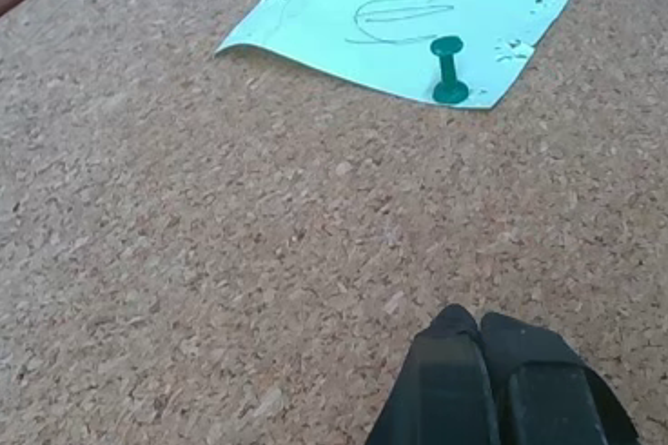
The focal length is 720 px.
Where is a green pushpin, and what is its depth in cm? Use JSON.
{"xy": [451, 75], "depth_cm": 15.0}
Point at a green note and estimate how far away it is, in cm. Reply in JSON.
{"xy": [391, 15], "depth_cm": 17.6}
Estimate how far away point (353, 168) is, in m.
0.140
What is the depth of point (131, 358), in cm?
11.5
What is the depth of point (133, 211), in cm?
13.8
